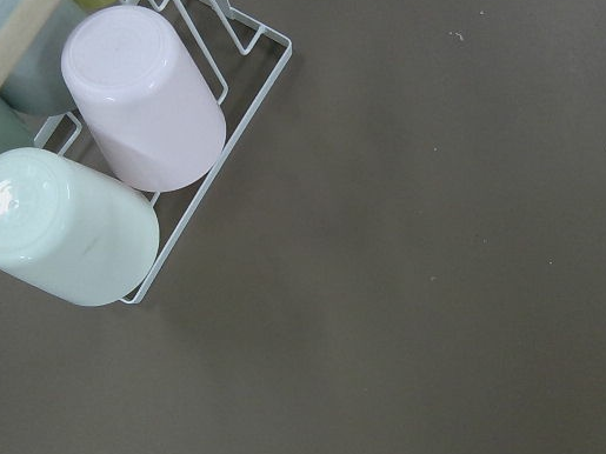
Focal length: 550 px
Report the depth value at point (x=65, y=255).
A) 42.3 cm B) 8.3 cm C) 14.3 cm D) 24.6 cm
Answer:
D
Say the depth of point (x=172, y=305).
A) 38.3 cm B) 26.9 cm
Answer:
A
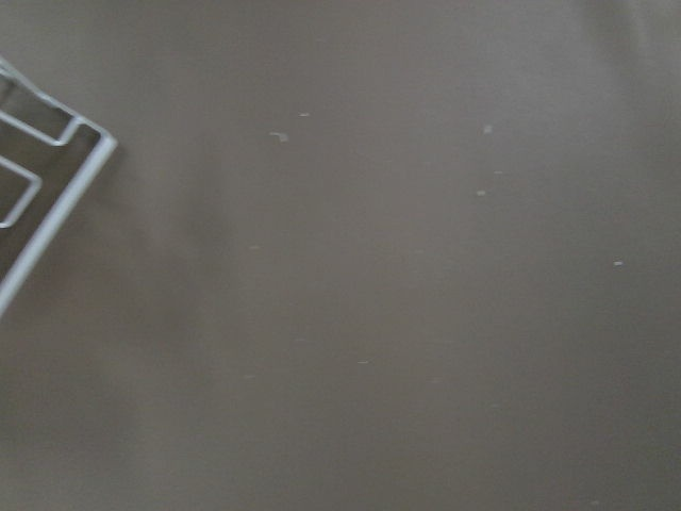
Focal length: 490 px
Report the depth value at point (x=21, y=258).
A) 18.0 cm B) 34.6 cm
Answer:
B
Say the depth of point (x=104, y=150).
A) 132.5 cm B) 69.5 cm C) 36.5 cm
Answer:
C
